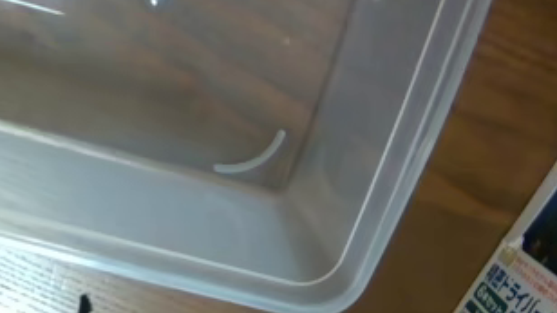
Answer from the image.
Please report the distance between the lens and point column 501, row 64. It's roughly 303 millimetres from the lens.
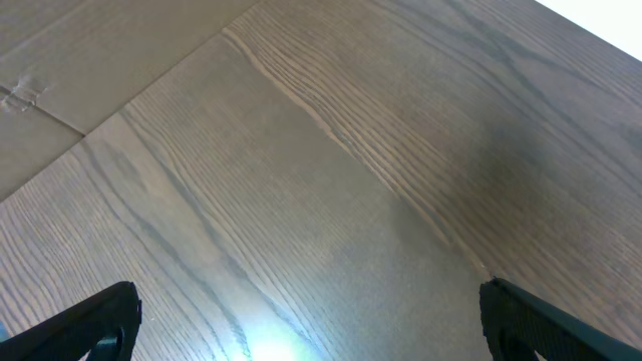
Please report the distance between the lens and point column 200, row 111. It's roughly 462 millimetres from the lens.
